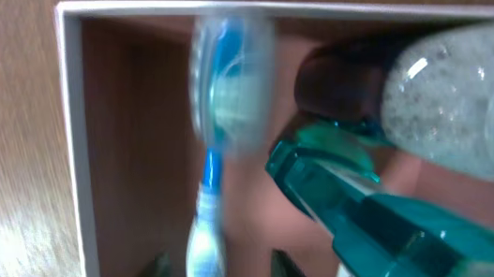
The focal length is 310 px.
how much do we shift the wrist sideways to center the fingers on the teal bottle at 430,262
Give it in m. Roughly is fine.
right: 0.05
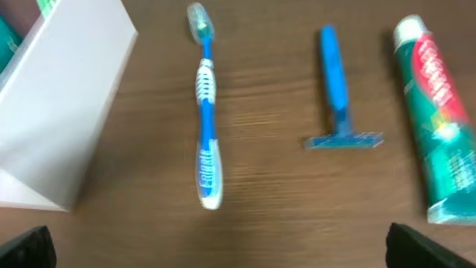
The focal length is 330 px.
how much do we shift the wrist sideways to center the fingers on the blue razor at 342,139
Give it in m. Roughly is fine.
right: 0.08
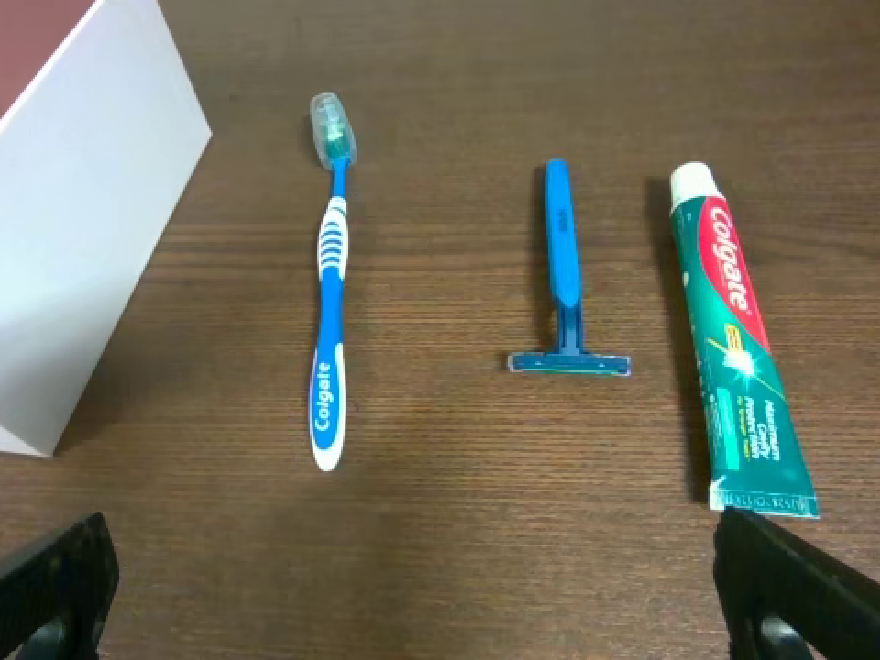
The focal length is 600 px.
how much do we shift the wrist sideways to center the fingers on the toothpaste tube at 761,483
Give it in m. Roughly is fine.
right: 0.11
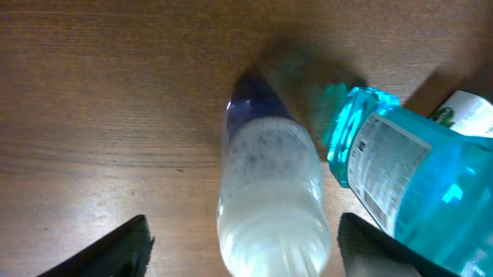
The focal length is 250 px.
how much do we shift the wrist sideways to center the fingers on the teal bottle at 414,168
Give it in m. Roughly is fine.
right: 0.08
